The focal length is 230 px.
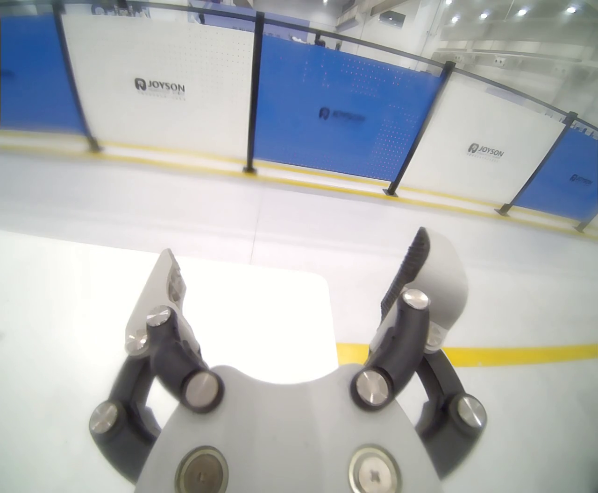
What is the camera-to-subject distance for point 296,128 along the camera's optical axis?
1883 mm

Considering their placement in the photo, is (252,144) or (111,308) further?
(252,144)

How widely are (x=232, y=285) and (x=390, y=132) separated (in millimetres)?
1986

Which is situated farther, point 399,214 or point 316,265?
point 399,214

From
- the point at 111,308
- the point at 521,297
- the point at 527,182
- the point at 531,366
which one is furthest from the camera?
the point at 527,182

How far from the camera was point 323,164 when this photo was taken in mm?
2090

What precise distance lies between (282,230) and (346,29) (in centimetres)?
157.1

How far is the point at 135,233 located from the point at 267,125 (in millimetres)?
1278

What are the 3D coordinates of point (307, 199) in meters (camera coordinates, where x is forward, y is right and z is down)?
(1.865, 0.086, -0.295)

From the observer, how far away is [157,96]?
5.590ft

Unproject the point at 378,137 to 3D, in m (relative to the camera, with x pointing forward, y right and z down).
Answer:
(1.936, 0.705, -0.839)

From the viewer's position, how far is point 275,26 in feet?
4.809

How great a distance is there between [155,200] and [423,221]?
2.125m

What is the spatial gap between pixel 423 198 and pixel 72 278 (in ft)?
8.230

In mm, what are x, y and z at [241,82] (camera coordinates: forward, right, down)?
(1665, -422, -1144)

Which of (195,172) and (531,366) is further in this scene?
(195,172)

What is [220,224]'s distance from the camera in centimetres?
148.3

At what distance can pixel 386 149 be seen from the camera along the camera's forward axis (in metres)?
2.000

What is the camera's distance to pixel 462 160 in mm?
2061

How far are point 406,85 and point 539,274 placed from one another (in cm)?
181.7

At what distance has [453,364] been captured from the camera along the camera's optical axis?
1.014m

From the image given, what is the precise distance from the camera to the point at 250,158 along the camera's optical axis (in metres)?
2.029

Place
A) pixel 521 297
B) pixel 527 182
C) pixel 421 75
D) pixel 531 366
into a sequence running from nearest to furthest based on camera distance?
pixel 531 366 → pixel 521 297 → pixel 421 75 → pixel 527 182
